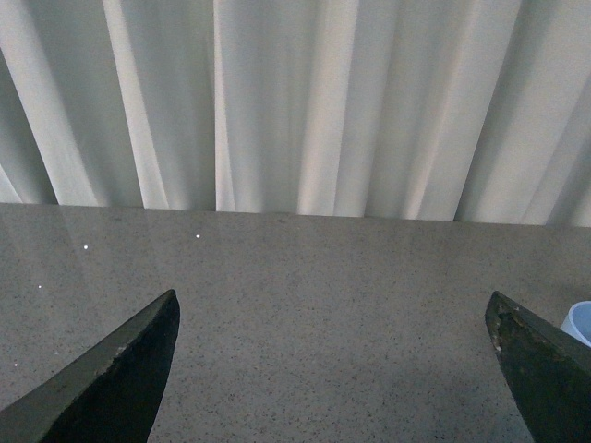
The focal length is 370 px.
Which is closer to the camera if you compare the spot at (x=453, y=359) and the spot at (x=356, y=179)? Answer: The spot at (x=453, y=359)
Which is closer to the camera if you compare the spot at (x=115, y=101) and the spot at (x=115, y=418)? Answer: The spot at (x=115, y=418)
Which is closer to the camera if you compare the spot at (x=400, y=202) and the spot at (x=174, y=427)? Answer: The spot at (x=174, y=427)
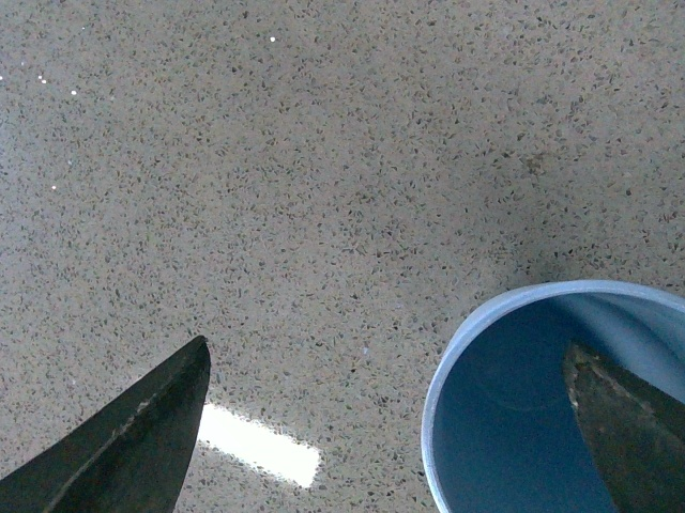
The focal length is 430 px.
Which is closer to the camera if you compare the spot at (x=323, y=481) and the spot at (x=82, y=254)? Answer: The spot at (x=323, y=481)
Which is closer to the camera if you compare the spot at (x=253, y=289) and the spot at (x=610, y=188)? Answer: The spot at (x=610, y=188)
